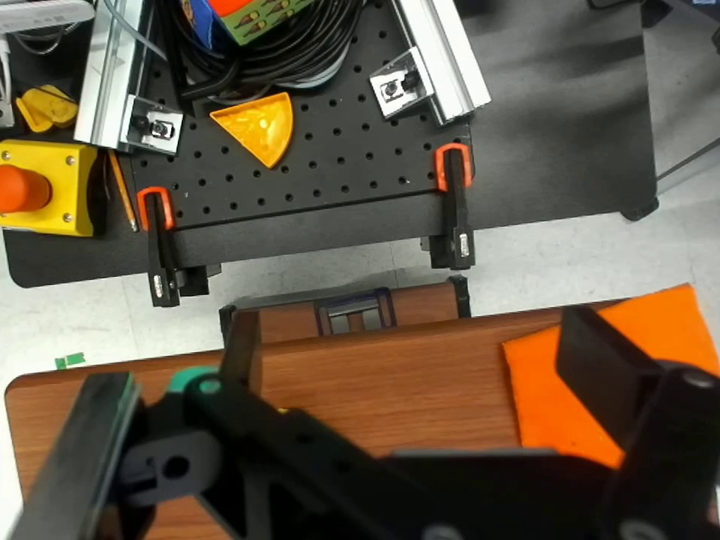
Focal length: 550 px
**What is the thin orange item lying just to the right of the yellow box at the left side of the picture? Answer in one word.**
Pencil

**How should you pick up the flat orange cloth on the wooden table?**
Pinch an edge and lift gently.

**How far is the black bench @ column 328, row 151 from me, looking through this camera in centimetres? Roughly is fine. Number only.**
48

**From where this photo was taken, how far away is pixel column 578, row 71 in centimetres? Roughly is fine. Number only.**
48

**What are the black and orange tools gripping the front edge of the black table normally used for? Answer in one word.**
Clamping

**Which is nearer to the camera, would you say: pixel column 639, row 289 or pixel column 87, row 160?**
pixel column 87, row 160

